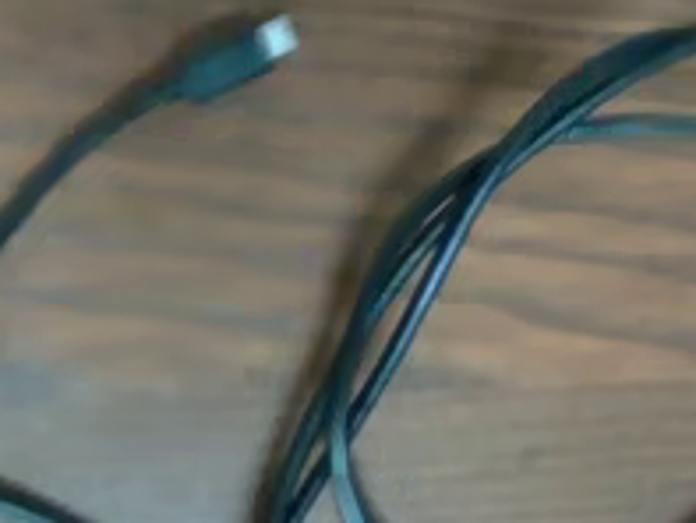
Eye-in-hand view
> what depth is the spot at pixel 408,450 at
Report lengths in cm.
About 27.1 cm.
> Give me the depth of the spot at pixel 15,450. Report lengths in cm.
About 25.4 cm.
> The spot at pixel 348,309 — depth (cm)?
About 27.1 cm.
> What's the camera depth reading for the spot at pixel 577,252 (cm)?
About 28.3 cm.
